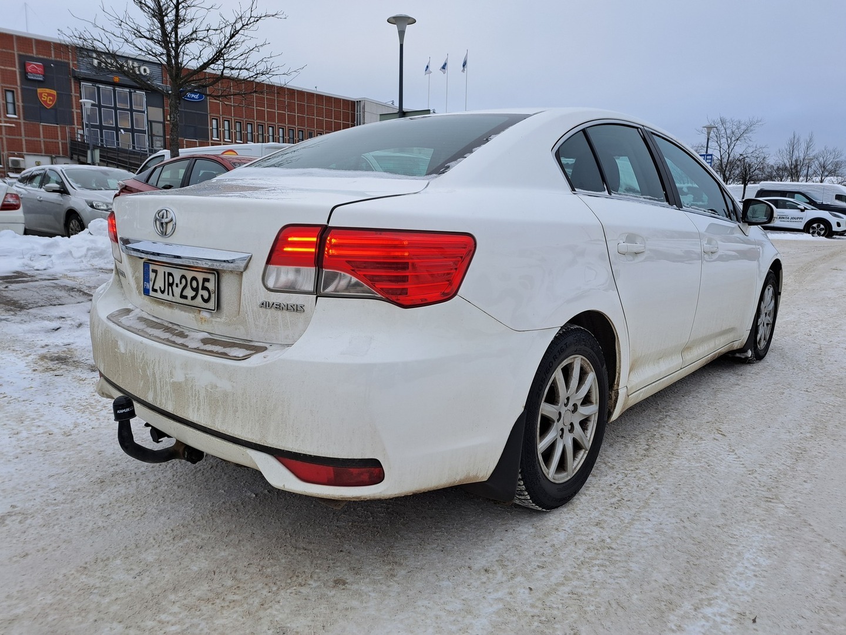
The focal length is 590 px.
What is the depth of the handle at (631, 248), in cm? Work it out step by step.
Edge pixels: (617, 248), (645, 248)
Actual span ≈ 9.9 cm
Span in pixels = 645 - 617 = 28 px
Depth = focal length · actual span / span in pixels = 590 · 9.9 / 28 = 208.6 cm
